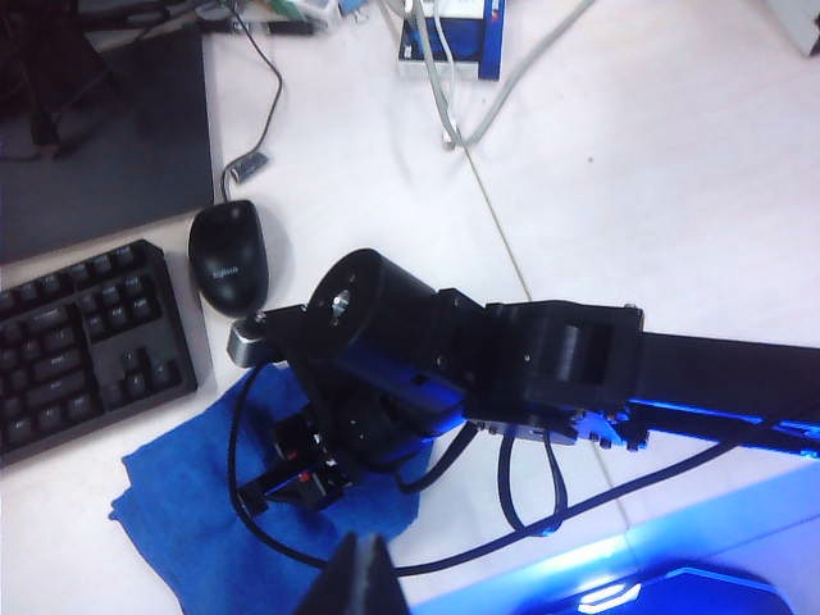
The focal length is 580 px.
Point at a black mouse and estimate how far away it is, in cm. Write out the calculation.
Location: (226, 244)
Endpoints: (192, 267), (265, 253)
Span in pixels = √((265 − 192)² + (267 − 253)²) = 74 px
True span ≈ 6.0 cm
Distance = focal length × true span ÷ span in pixels = 580 × 6.0 ÷ 74 = 47.0 cm
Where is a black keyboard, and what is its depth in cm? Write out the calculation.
Location: (92, 338)
Endpoints: (50, 273), (106, 423)
Span in pixels = √((106 − 50)² + (423 − 273)²) = 160 px
True span ≈ 13.1 cm
Distance = focal length × true span ÷ span in pixels = 580 × 13.1 ÷ 160 = 47.5 cm
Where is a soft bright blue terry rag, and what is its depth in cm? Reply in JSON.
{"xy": [174, 511], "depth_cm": 42.1}
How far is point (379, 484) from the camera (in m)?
0.412
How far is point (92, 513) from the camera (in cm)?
44.9
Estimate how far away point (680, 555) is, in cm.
106.3
